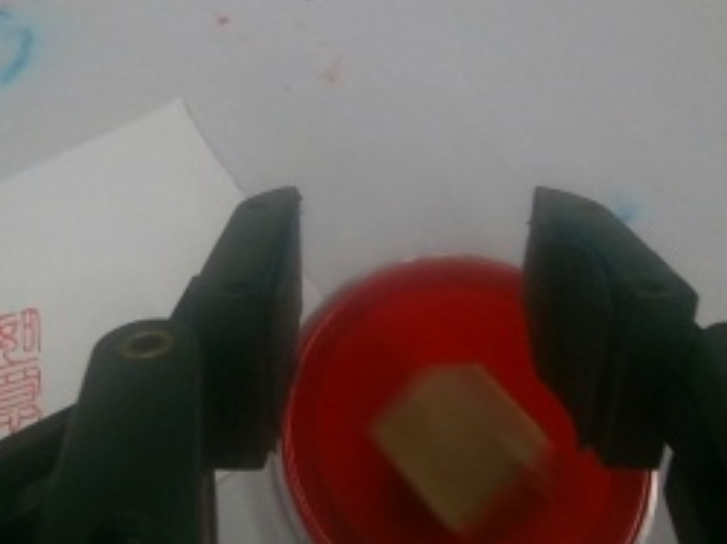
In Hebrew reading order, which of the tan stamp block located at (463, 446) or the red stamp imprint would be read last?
The red stamp imprint.

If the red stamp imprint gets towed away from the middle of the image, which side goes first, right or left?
Left.

